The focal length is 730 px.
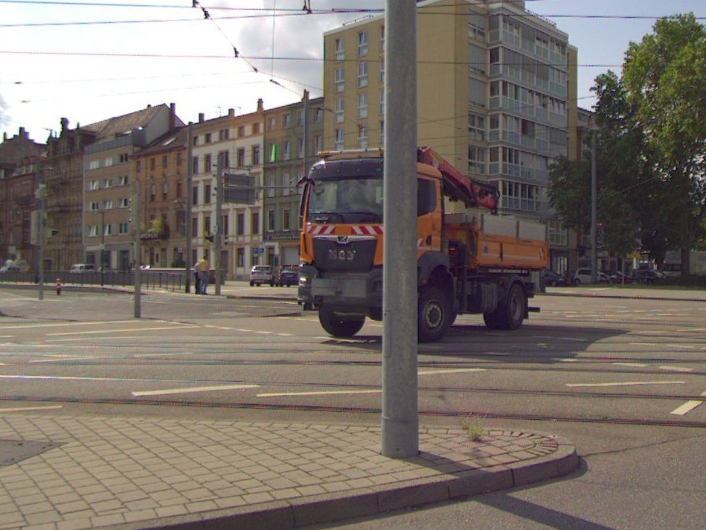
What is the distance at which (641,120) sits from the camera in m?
55.0

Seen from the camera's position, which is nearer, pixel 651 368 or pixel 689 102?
pixel 651 368

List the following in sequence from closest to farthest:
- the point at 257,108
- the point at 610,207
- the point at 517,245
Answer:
the point at 517,245
the point at 610,207
the point at 257,108

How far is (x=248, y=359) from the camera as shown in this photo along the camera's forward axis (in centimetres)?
1059

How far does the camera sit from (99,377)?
8.95 metres

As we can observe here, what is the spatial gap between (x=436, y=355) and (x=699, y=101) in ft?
145

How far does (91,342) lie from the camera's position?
12.9 m

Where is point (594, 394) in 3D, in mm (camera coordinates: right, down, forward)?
(2576, 1321, 7694)

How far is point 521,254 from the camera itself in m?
17.5

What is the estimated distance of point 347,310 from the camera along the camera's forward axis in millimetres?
15229

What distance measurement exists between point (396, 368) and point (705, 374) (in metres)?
5.77

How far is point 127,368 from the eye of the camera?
31.9ft

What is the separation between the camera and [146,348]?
11825mm

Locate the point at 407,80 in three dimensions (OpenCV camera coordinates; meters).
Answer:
(0.38, -1.24, 5.07)

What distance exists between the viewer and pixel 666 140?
51.9m

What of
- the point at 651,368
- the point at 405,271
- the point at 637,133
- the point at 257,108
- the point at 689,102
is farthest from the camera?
the point at 257,108

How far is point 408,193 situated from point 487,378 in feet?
13.9

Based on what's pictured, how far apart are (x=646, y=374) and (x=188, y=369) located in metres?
5.76

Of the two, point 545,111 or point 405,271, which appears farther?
point 545,111

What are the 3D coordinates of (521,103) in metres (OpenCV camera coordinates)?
(14.88, -13.61, 63.55)

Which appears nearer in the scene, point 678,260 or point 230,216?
point 678,260

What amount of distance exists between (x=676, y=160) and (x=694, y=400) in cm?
5470

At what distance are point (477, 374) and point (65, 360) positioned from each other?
5.73 metres
